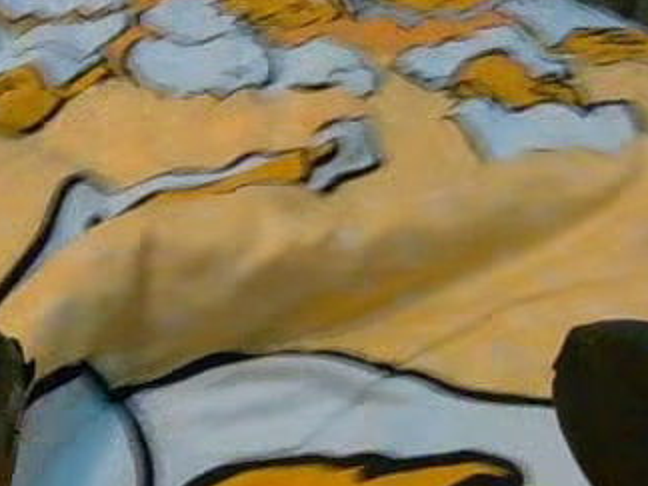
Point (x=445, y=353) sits 31.2 cm from the camera.
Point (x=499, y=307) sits 34.0 cm from the camera.
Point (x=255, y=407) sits 27.5 cm from the camera.
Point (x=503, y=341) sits 32.2 cm from the camera.
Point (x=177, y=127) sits 46.8 cm from the camera.
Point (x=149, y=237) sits 27.8 cm from the camera.
